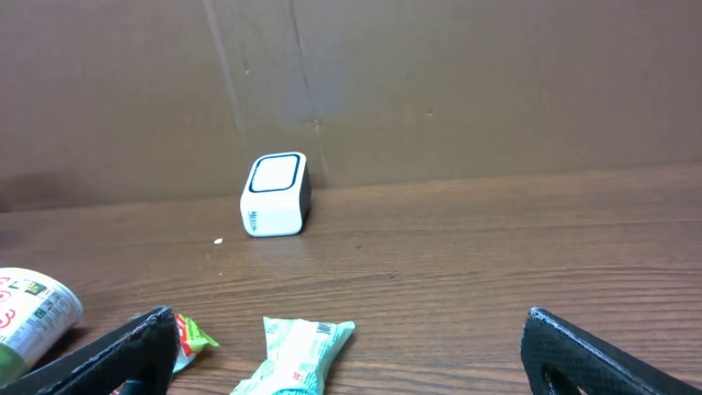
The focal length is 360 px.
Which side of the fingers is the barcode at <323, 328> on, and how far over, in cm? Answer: left 2.2 cm
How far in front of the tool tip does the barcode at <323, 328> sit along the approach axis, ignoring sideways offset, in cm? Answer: approx. 15.4 cm
